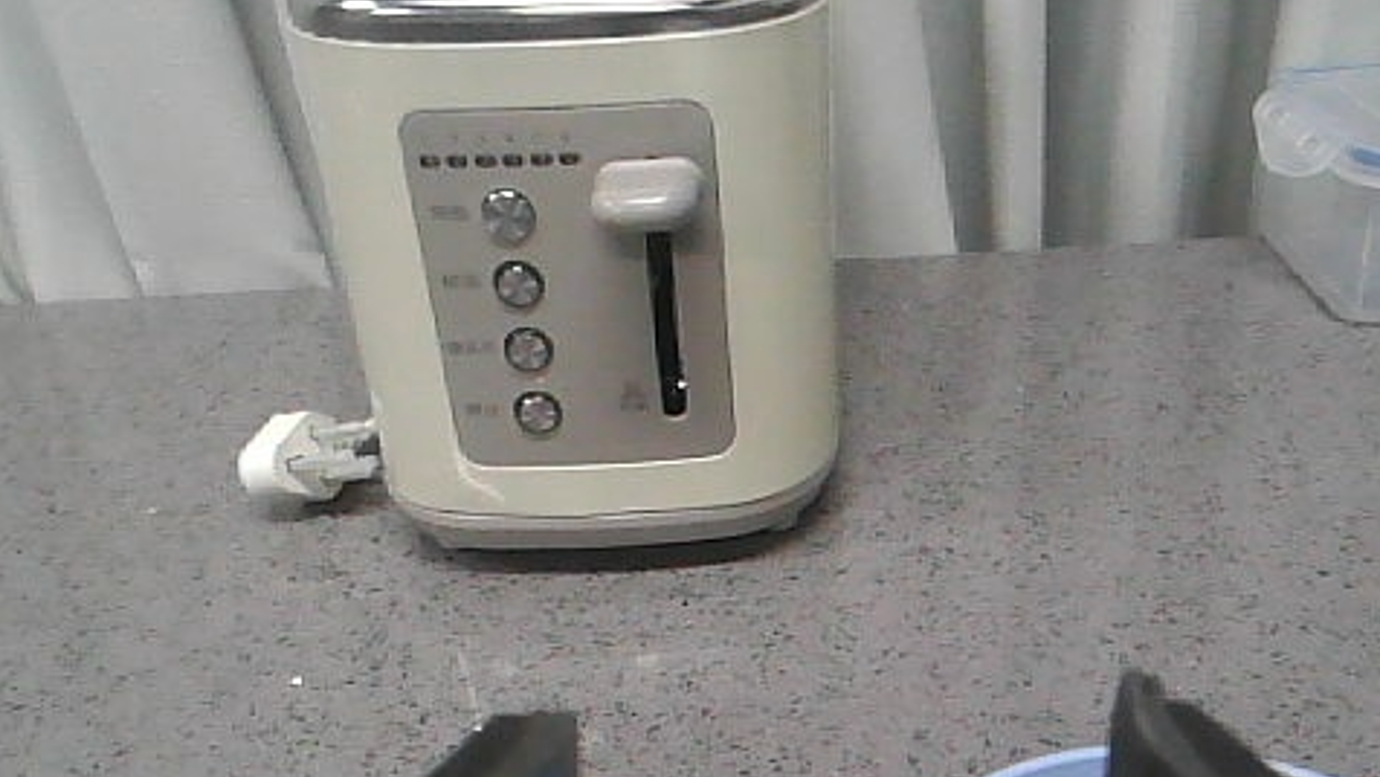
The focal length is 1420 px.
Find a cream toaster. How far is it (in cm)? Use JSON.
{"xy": [560, 68], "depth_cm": 37.0}
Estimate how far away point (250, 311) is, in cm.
64.5
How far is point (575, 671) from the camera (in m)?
0.418
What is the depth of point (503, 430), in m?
0.426
